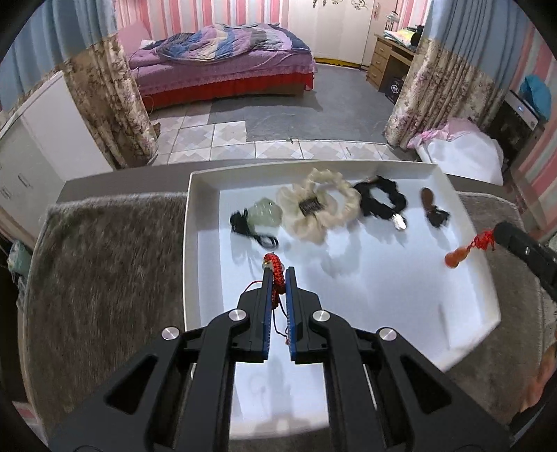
> Range to the point at (233, 49)?
A) 78.9 cm
B) 46.6 cm
C) 133.7 cm
D) 226.3 cm
C
> Estimate the depth separation of the point at (307, 51) relative to the point at (204, 293).
A) 43.5 cm
B) 72.6 cm
C) 121.1 cm
D) 202.1 cm
C
> Can you tell if the point at (113, 317) is more than 7.7 cm away from the camera?
A) No
B) Yes
B
